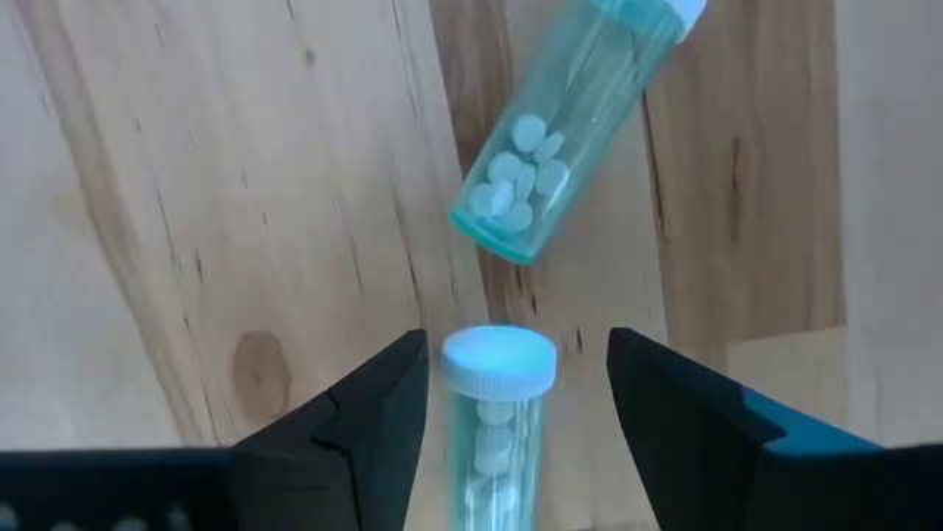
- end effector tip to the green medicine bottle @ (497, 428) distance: 23 millimeters
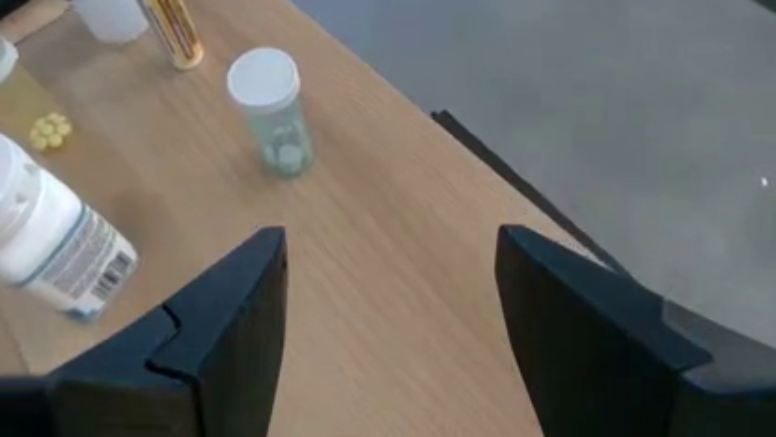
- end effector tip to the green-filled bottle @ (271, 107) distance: 122 millimeters
